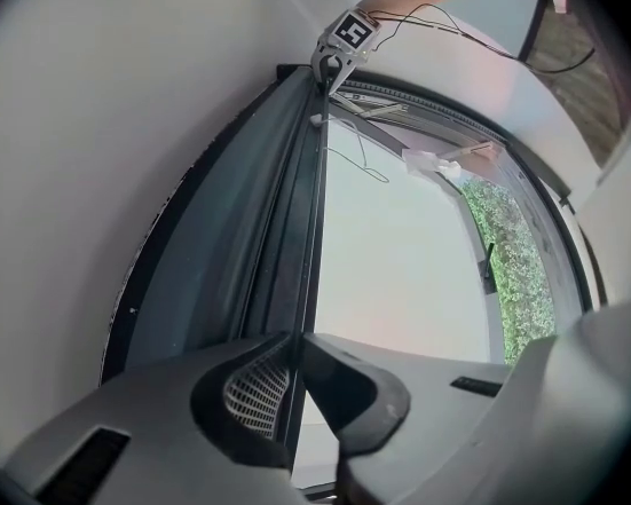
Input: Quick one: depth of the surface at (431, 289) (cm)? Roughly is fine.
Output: It's roughly 35 centimetres from the lens.
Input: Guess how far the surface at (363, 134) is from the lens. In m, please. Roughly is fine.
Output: Its depth is about 0.50 metres.
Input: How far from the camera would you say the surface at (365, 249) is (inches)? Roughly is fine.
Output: 12 inches from the camera.
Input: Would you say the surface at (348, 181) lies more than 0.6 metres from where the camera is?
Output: no
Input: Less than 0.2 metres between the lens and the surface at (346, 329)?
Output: no
